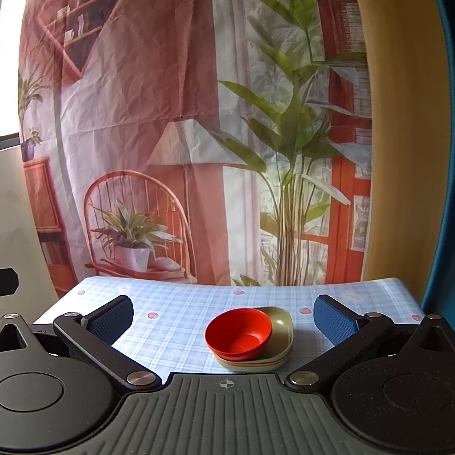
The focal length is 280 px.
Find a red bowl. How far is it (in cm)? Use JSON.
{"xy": [235, 335], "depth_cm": 51.9}
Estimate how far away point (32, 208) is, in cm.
97.5
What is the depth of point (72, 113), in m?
0.780
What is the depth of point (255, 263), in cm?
81.0
